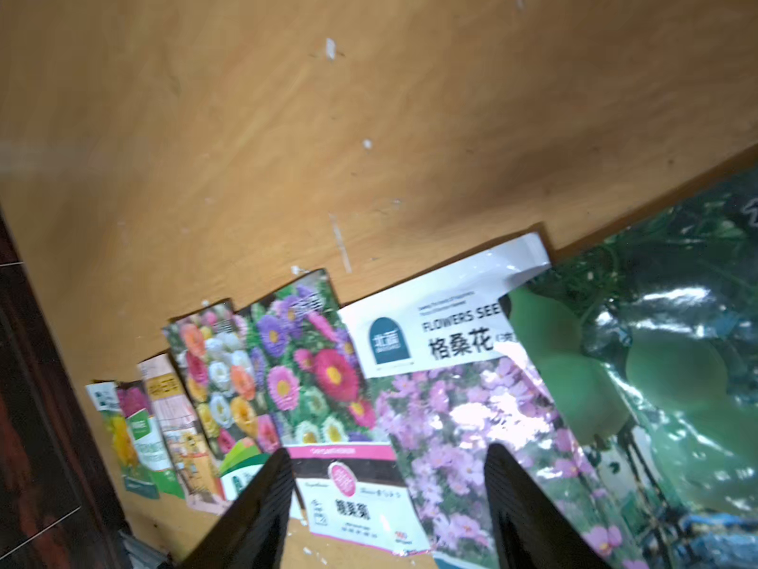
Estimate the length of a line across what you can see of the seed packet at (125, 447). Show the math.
True size: about 17.7 cm
Endpoints: (100, 382), (144, 496)
Apparent size = sqrt((144 - 100)^2 + (496 - 382)^2) = 122 px
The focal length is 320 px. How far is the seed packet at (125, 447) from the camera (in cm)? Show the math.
Depth = focal length * true size / apparent size = 320 * 17.7 / 122 = 46.4 cm
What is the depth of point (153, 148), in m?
0.256
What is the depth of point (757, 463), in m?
0.102
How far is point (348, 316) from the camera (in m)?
0.182
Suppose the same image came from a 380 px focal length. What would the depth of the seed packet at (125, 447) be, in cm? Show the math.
Depth = focal length * true size / apparent size = 380 * 17.7 / 122 = 55.1 cm
